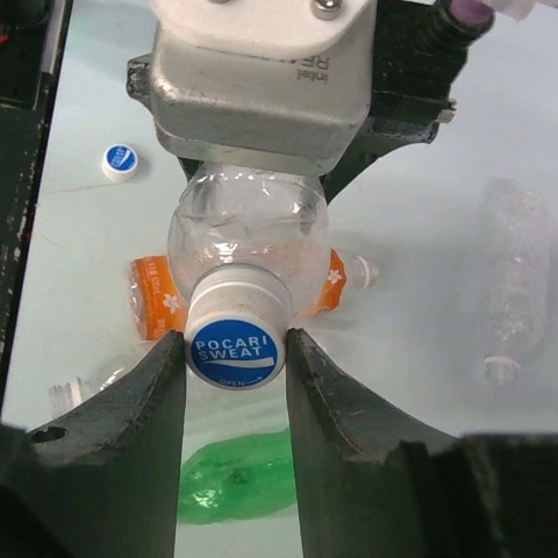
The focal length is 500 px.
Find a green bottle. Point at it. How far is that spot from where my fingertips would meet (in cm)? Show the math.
Where the fingertips would meet: pixel (235, 340), depth: about 14.9 cm
Green bottle: pixel (235, 476), depth: about 36.4 cm
Ahead = object depth - fingertip depth = 36.4 - 14.9 = 21.5 cm
Right of the fingertips: about -0.1 cm
Down from the fingertips: about 12.5 cm
Distance = sqrt(ahead^2 + right^2 + down^2) = sqrt(21.5^2 + (-0.1)^2 + 12.5^2) = 24.9 cm
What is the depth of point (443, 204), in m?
0.557
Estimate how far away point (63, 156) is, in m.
0.436
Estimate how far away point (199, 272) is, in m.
0.162
